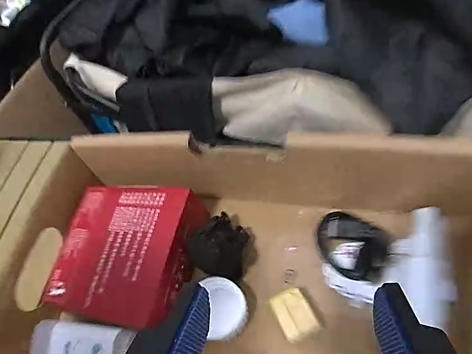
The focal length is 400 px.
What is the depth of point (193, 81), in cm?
37.6
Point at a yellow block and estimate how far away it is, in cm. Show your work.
Pixel: (296, 313)
Edge pixels: (282, 291), (307, 337)
Apparent span = √((307 - 282)² + (337 - 291)²) = 52 px
Actual span ≈ 3.2 cm
Depth = focal length × actual span / apparent span = 400 × 3.2 / 52 = 24.6 cm
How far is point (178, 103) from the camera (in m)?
0.39
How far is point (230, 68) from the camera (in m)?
0.43
